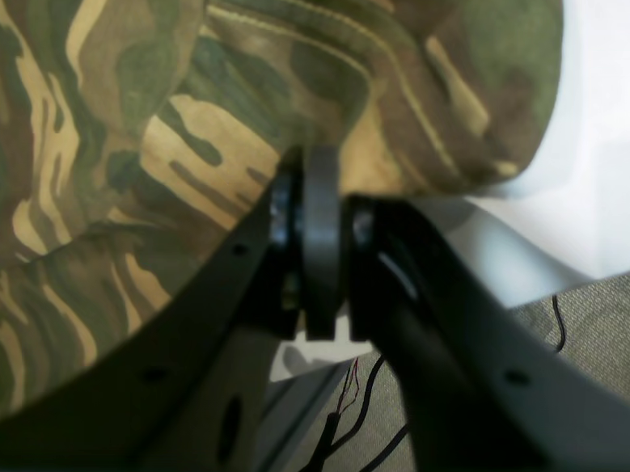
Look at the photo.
Q: I'd like the distance from the camera to the surface at column 182, row 319. Use cm. Use a full sentence.
A: Relative to the camera, the surface at column 182, row 319 sits at a depth of 6.8 centimetres.
Q: Find the depth of the surface at column 475, row 169. Use cm. Use a full sentence.
A: From the viewpoint of this photo, the surface at column 475, row 169 is 10.2 centimetres away.
Q: Say which is nearer to the lens: the surface at column 494, row 310 or the surface at column 519, row 117. Use a full sentence.
A: Of the surface at column 494, row 310 and the surface at column 519, row 117, the shallower in depth is the surface at column 494, row 310.
Q: What distance separates the surface at column 619, row 14 from the camera, in cm? Use a full sentence.
A: The distance between the lens and the surface at column 619, row 14 is 8.7 centimetres.
